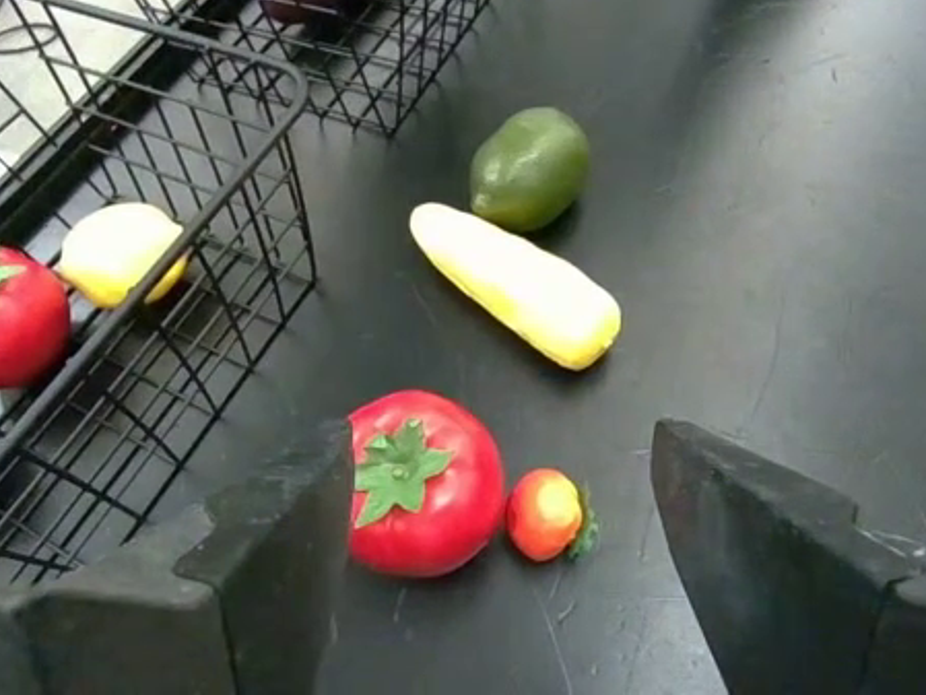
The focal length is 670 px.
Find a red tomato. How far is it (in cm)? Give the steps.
Pixel: (427, 500)
Edge pixels: (426, 392), (426, 576)
Span in pixels = 576 - 392 = 184 px
Actual span ≈ 6.6 cm
Depth = focal length · actual span / span in pixels = 670 · 6.6 / 184 = 24.0 cm
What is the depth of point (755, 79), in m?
0.404
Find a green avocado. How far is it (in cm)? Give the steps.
Pixel: (533, 159)
Edge pixels: (483, 218), (576, 124)
Span in pixels = √((576 - 483)² + (218 - 124)²) = 132 px
Actual span ≈ 6.9 cm
Depth = focal length · actual span / span in pixels = 670 · 6.9 / 132 = 35.0 cm
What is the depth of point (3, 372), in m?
0.312
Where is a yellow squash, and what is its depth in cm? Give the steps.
Pixel: (547, 302)
Edge pixels: (487, 311), (536, 247)
Span in pixels = √((536 - 487)² + (311 - 247)²) = 81 px
Actual span ≈ 3.8 cm
Depth = focal length · actual span / span in pixels = 670 · 3.8 / 81 = 31.4 cm
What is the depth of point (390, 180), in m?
0.394
